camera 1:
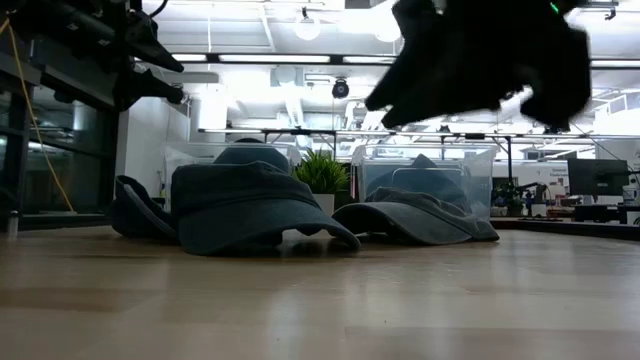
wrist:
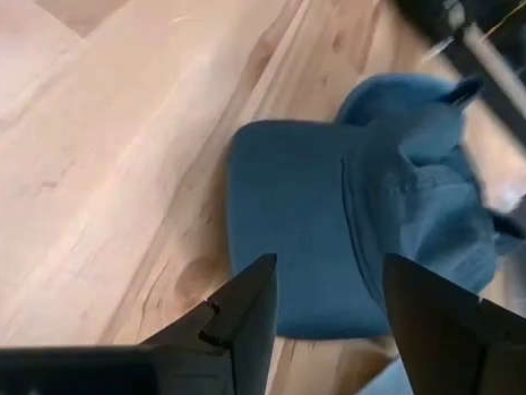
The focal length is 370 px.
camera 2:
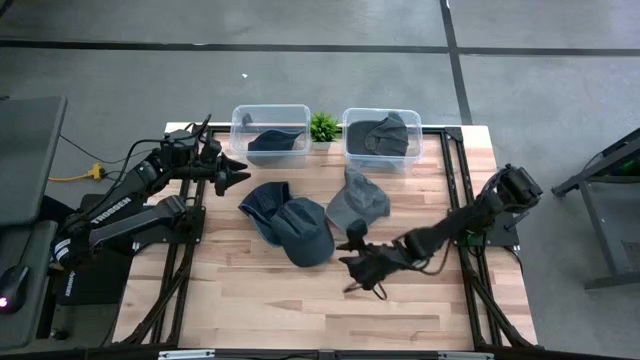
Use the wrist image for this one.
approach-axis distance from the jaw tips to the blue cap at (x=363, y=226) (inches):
4.2
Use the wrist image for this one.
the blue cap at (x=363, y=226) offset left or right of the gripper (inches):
right by 1.0
